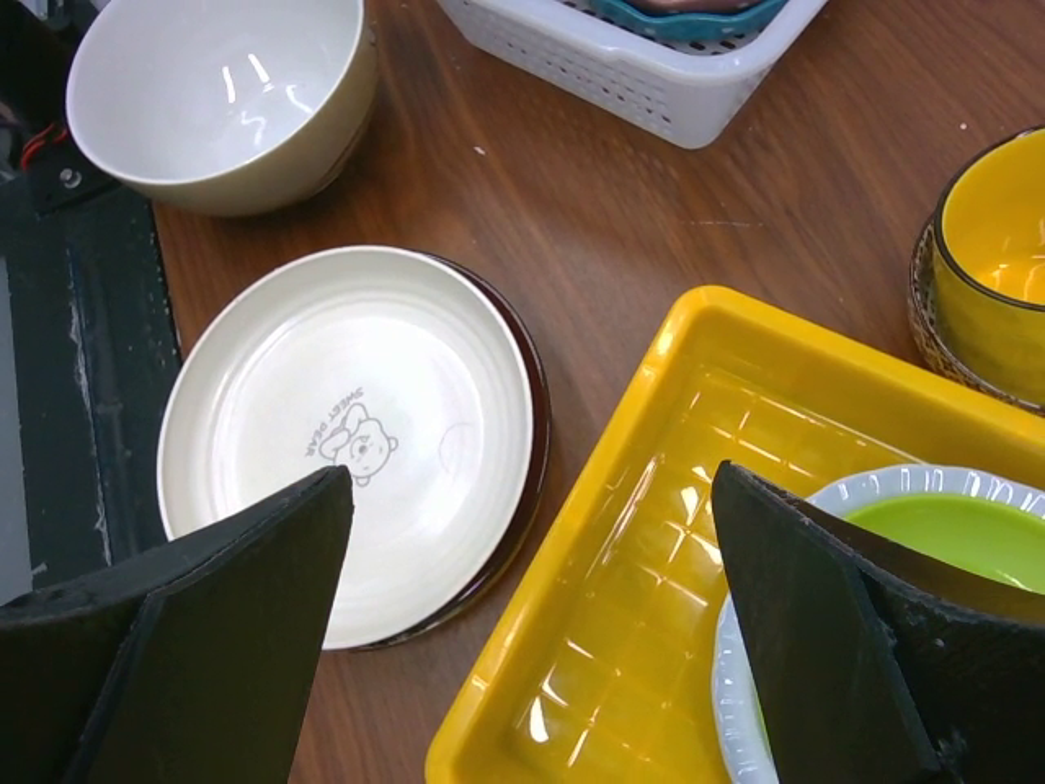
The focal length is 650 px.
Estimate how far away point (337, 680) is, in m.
0.327
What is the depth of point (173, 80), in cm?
40.6
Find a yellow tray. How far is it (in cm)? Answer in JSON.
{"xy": [653, 541], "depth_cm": 31.7}
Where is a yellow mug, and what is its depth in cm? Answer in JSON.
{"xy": [996, 245], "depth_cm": 28.5}
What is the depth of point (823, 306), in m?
0.341
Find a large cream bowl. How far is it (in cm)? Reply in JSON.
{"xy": [221, 90], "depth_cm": 41.6}
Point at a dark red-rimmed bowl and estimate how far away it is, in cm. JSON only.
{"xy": [541, 428], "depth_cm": 29.5}
